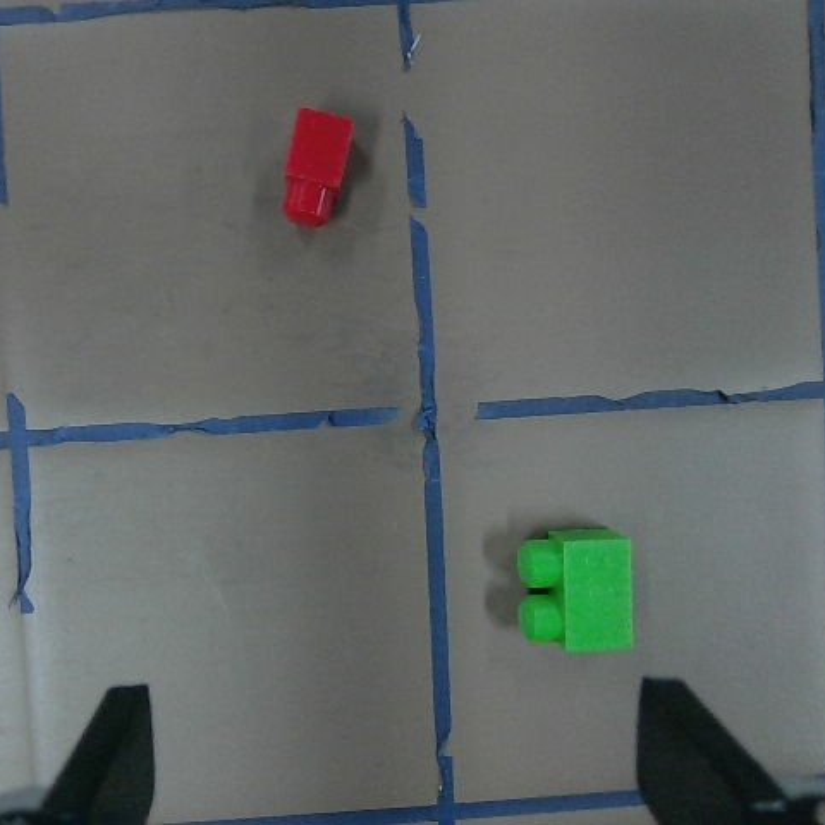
Which way the green block at (578,590) moves to reach the red block at (317,167), left or right in the image: left.
The answer for where the red block at (317,167) is vertically in the image relative to the green block at (578,590) is up.
